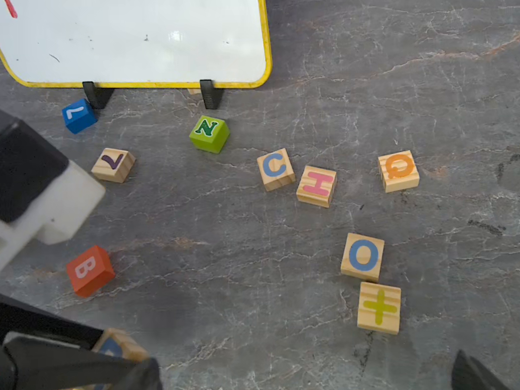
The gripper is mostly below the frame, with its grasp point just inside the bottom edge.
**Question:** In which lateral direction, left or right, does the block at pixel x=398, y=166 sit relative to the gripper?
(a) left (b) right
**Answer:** (b) right

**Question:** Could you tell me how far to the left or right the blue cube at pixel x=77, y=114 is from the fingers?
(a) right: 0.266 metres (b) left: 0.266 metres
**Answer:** (b) left: 0.266 metres

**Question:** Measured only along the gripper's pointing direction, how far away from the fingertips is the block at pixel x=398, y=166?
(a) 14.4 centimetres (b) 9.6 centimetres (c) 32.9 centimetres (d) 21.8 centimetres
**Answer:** (d) 21.8 centimetres

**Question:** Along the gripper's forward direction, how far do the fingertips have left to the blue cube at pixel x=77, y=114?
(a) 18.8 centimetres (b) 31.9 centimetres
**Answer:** (b) 31.9 centimetres

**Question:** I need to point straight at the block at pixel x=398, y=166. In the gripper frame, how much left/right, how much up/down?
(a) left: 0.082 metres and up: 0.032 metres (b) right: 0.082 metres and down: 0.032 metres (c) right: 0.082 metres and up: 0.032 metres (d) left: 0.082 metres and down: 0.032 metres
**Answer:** (b) right: 0.082 metres and down: 0.032 metres

